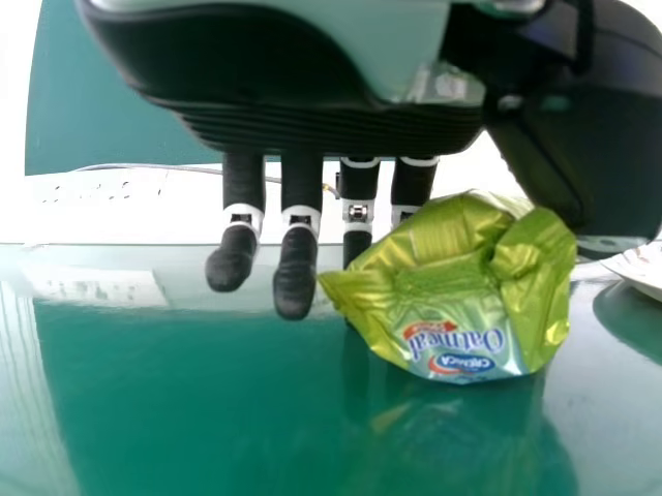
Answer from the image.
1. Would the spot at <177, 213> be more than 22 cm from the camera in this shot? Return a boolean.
true
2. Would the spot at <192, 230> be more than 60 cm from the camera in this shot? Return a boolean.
false
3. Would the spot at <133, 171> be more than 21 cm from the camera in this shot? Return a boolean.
true
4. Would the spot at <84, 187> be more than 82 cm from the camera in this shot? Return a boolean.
false
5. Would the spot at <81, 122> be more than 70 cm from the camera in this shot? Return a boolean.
false
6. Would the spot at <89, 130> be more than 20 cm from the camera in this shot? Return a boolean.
true
